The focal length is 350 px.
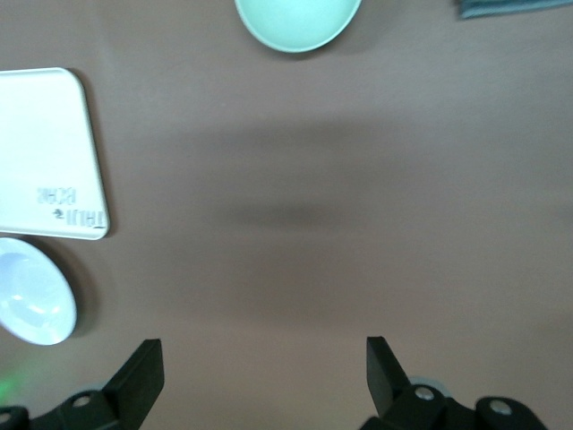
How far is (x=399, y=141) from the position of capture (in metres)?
0.410

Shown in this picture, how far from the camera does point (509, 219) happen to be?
403 mm

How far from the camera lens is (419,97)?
0.390m

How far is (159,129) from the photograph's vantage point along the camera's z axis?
49.0 centimetres

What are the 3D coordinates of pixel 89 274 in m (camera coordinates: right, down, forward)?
(-0.356, 0.104, 0.617)

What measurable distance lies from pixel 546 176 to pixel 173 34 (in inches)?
18.82

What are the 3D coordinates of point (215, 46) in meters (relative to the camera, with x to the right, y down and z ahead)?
(-0.093, -0.215, 0.434)

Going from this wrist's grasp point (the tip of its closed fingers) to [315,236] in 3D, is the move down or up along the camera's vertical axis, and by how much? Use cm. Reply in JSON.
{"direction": "up", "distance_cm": 3.3}

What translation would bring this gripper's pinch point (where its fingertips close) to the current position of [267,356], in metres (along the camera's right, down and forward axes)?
(-0.024, 0.167, 0.397)

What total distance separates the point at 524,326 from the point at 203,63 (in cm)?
53.0

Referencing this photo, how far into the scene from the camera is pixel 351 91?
1.337 ft

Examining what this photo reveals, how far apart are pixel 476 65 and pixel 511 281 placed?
25.8 cm

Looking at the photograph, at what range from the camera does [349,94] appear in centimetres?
40.9

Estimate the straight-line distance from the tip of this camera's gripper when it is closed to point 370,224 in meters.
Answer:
0.313

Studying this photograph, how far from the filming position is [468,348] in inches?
18.26

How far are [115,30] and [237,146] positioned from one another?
229 millimetres

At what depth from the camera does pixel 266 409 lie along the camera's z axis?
23.51 inches

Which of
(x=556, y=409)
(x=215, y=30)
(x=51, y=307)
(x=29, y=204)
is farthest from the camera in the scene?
(x=51, y=307)

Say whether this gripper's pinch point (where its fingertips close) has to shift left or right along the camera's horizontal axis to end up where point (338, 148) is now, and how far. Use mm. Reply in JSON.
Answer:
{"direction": "right", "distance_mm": 73}

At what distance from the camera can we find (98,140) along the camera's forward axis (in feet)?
1.718

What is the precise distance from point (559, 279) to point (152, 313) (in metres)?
0.600

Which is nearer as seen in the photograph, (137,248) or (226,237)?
(226,237)

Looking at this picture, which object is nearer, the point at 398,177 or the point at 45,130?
the point at 398,177

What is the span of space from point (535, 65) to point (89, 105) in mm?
570

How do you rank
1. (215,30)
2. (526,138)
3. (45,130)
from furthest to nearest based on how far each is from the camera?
(45,130), (215,30), (526,138)

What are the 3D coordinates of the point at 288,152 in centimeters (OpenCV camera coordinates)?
(0.0, -8.3, 45.0)

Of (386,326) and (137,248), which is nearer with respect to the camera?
(386,326)
